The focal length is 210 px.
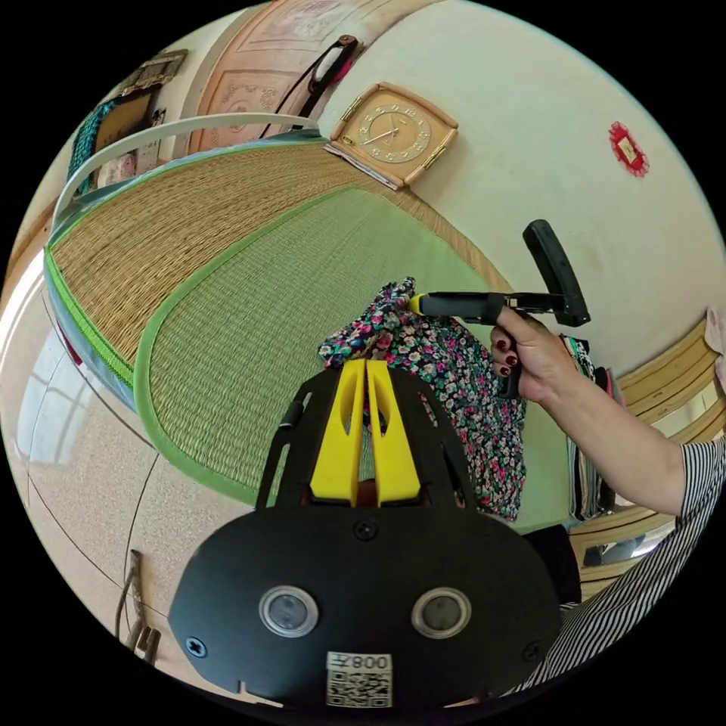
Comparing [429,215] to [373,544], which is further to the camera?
[429,215]

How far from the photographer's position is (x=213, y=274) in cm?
22.5

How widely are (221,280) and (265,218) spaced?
194 mm

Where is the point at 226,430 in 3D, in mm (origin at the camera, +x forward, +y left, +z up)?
(177, 139, -59)

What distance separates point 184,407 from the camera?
15.9 cm

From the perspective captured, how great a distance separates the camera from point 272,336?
0.808ft

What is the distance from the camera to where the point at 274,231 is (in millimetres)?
315

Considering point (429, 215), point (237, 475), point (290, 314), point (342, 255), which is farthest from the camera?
point (429, 215)

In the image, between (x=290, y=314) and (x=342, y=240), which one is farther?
(x=342, y=240)

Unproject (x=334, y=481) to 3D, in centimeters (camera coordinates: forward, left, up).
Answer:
(6.5, 1.1, -3.7)

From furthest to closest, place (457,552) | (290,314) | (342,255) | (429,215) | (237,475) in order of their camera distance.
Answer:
(429,215), (342,255), (290,314), (237,475), (457,552)

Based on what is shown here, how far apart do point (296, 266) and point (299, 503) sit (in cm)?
34.4

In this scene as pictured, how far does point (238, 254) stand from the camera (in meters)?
0.26

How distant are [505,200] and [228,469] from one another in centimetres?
136.3

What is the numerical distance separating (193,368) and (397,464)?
0.732 feet

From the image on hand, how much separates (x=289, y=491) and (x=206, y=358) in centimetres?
20.4

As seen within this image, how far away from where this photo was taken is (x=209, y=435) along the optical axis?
165 millimetres

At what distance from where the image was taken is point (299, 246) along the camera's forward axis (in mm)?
332

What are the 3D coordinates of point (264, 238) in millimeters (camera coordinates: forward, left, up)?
(296, 176, 225)

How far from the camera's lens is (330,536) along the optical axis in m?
0.04

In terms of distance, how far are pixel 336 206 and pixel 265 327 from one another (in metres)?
0.44

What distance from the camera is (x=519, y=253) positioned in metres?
0.90

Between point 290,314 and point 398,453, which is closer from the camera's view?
point 398,453
